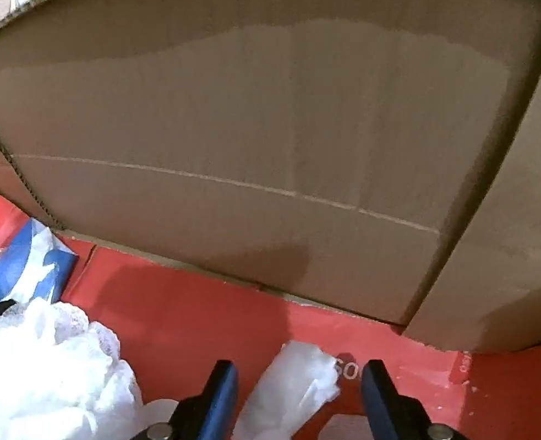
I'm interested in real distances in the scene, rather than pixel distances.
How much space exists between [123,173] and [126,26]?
0.198 feet

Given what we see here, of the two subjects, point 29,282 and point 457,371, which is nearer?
point 457,371

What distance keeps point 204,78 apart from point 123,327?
117 mm

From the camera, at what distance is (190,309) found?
0.142 metres

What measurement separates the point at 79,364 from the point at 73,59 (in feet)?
0.323

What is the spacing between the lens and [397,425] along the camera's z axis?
69mm

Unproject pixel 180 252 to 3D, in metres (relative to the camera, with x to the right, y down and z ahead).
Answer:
(-0.041, 0.014, 0.149)

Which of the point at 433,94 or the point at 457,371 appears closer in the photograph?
the point at 433,94

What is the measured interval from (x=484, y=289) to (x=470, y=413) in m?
0.058

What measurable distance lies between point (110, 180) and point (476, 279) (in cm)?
13.4

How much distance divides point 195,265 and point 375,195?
0.321ft

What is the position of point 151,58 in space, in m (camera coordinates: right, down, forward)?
(-0.029, -0.041, 0.072)

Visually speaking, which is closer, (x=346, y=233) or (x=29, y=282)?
(x=346, y=233)

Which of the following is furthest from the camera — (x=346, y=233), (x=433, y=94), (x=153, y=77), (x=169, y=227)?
(x=169, y=227)

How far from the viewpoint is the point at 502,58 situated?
0.145 ft

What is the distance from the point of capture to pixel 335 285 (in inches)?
4.84

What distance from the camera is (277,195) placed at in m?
0.097

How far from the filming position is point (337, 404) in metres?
0.112

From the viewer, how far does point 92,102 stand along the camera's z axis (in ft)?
0.297

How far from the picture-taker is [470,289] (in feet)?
0.306

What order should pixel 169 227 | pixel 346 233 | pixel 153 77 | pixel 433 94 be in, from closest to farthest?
1. pixel 433 94
2. pixel 153 77
3. pixel 346 233
4. pixel 169 227

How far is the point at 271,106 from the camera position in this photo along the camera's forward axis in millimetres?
74

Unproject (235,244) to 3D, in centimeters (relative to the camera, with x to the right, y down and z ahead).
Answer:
(-1.3, 0.9, 12.6)
